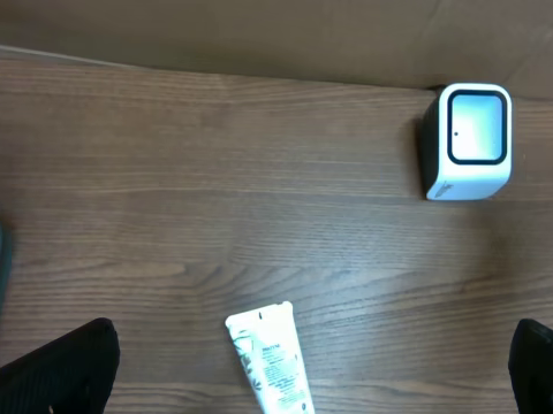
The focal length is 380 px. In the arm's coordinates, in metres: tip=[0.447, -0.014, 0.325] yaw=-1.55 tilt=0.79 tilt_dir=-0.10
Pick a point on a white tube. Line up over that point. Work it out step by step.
White tube: pixel (262, 328)
Spot straight below the gripper: (269, 335)
Gap right in the image ≈ -0.008 m
Gap up in the image ≈ 0.007 m
Image right, in the arm's axes = (cos(yaw), sin(yaw)) = (cos(-1.55), sin(-1.55)) = (0.021, -1.000)
Image up, in the arm's axes = (-sin(yaw), cos(yaw)) = (1.000, 0.021)
Move = gap right × image right + gap up × image up = -0.008 × (0.021, -1.000) + 0.007 × (1.000, 0.021) = (0.007, 0.008) m
Goal = tip + move = (0.447, -0.014) + (0.007, 0.008) = (0.454, -0.006) m
Length of the move = √(0.007² + 0.008²) = 0.011 m
Lined up to begin with (within 0.02 m)? 0.011 < 0.02, so yes
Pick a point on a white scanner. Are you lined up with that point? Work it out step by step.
White scanner: pixel (466, 122)
Spot straight below the gripper: (269, 335)
Gap right in the image ≈ 0.209 m
Gap up in the image ≈ 0.230 m
Image right, in the arm's axes = (cos(yaw), sin(yaw)) = (cos(-1.55), sin(-1.55)) = (0.021, -1.000)
Image up, in the arm's axes = (-sin(yaw), cos(yaw)) = (1.000, 0.021)
Move = gap right × image right + gap up × image up = 0.209 × (0.021, -1.000) + 0.230 × (1.000, 0.021) = (0.234, -0.204) m
Goal = tip + move = (0.447, -0.014) + (0.234, -0.204) = (0.681, -0.218) m
Length of the move = √(0.234² + (-0.204)²) = 0.310 m
Lined up (within 0.02 m)? 0.310 ≥ 0.02, so no
